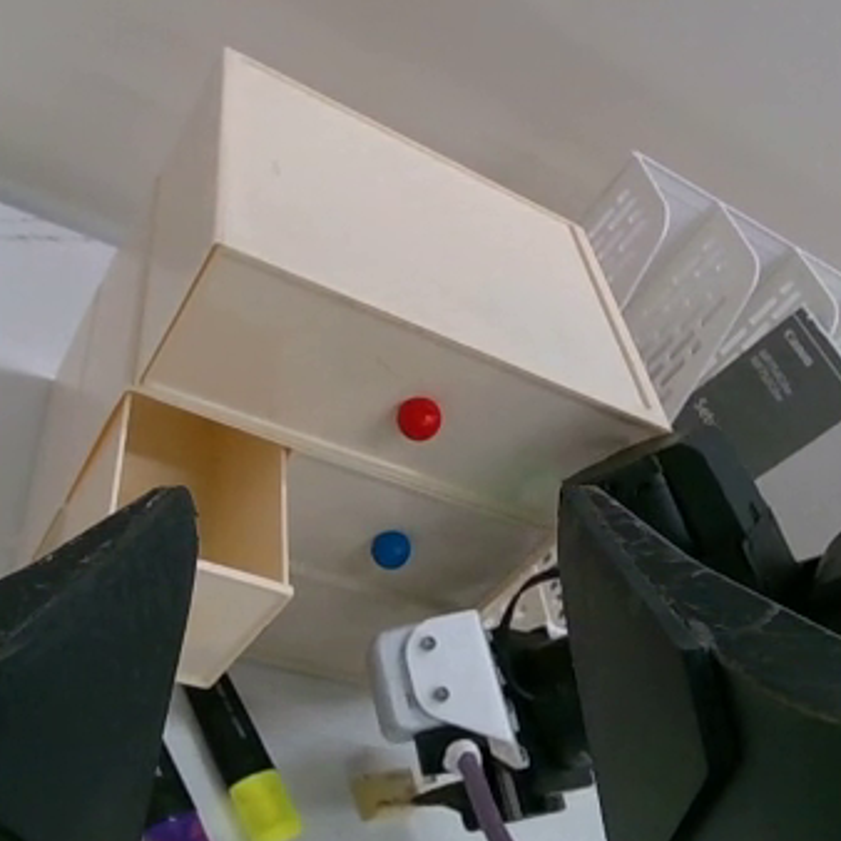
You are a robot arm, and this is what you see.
How long is a straight line from the fingertips to the yellow highlighter at pixel [269, 822]?
1. 36.2 centimetres
2. 73.7 centimetres
3. 149.8 centimetres
1. 36.2 centimetres
Determine the axial distance between the fingertips and the red knob at pixel [419, 416].
1. 92.6 centimetres
2. 17.3 centimetres
3. 52.9 centimetres
4. 30.2 centimetres
2. 17.3 centimetres
What side-to-side motion aligns the claw with the red knob at pixel [419, 416]? (Unit: centimetres)
right: 1.1 centimetres
How much does the wrist need to advance for the fingertips to be even with the purple highlighter at pixel [177, 839]?
1. 1.9 centimetres
2. 3.7 centimetres
3. 0.5 centimetres
4. 1.0 centimetres
2. 3.7 centimetres
Need the left-right offset of the purple highlighter at pixel [177, 839] wrt the fingertips.
1. left: 9.5 centimetres
2. right: 9.5 centimetres
1. left: 9.5 centimetres
What's the remaining forward stroke to the blue knob at pixel [391, 546]?
1. 26.7 centimetres
2. 16.0 centimetres
2. 16.0 centimetres
